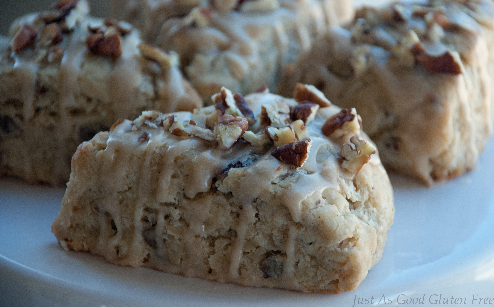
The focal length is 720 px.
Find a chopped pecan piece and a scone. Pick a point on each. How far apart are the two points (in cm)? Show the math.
Chopped pecan piece: at (442, 63), depth ~ 23.3 cm
Scone: at (234, 193), depth ~ 18.4 cm
Difference in the image plane ~ 7.8 cm
Depth difference = 23.3 - 18.4 = 4.9 cm
Total distance = sqrt(difference in the image plane**2 + depth difference**2) = sqrt(7.8**2 + 4.9**2) = 9.2 cm
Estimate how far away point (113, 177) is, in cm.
19.1
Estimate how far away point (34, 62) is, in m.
0.223
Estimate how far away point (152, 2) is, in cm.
26.6
